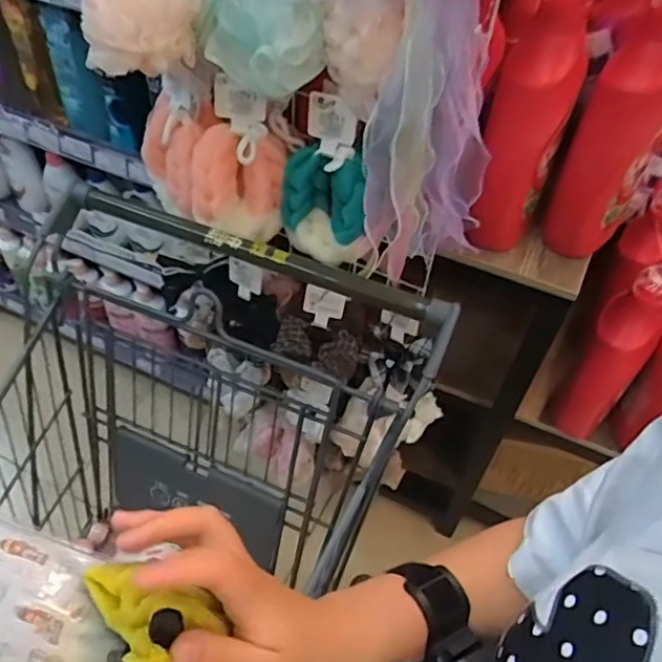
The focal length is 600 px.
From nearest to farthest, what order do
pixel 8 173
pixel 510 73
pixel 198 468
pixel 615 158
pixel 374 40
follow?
pixel 374 40
pixel 510 73
pixel 615 158
pixel 198 468
pixel 8 173

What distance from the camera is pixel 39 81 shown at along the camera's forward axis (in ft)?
3.771

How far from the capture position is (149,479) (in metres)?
0.863

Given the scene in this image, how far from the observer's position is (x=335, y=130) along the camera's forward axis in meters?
0.695

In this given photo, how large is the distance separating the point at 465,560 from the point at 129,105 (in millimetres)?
958

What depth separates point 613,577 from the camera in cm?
28.1

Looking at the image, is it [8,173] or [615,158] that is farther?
[8,173]

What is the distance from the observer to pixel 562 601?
11.68 inches

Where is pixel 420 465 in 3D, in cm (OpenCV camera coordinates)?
(22.7, 34.2, 151.2)

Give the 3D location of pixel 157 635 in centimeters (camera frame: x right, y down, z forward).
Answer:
(-7.6, 13.4, 25.8)

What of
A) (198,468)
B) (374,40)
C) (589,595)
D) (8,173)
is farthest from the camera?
(8,173)

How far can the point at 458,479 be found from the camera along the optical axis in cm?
149.9

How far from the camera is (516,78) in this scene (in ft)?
2.185

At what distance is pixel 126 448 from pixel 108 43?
519mm

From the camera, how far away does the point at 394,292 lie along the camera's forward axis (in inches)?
26.24

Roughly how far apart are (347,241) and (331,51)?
0.215 metres

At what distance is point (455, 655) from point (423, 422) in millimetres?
717

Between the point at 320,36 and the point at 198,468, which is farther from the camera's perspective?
the point at 198,468

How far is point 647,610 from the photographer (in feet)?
0.842

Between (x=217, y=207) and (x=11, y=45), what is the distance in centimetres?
65.9

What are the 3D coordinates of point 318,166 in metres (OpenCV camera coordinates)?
(-0.015, -0.197, 0.718)

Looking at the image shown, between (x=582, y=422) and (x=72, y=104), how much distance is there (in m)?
1.103
